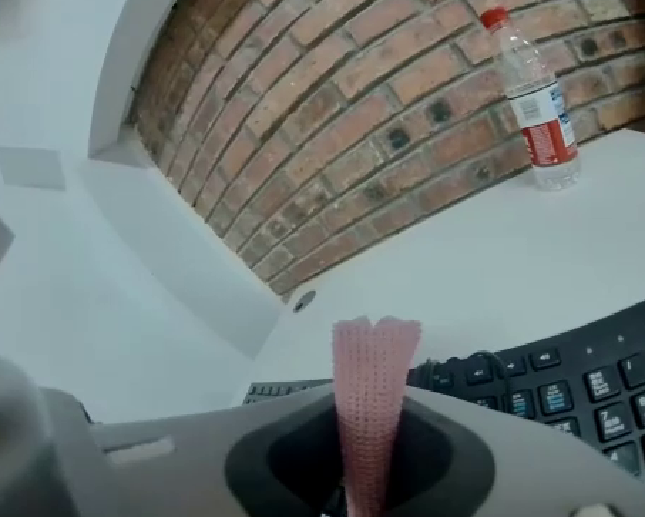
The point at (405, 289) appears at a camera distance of 25.7 centimeters.
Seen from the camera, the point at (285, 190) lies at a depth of 45.2 centimeters.
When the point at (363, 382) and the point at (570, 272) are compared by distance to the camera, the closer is the point at (363, 382).
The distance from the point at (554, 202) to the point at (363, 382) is 29.2 centimeters.
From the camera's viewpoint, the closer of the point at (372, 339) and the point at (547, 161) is the point at (372, 339).
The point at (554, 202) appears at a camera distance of 16.1 centimeters.
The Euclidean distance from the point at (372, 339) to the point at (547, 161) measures 29.5 centimeters.
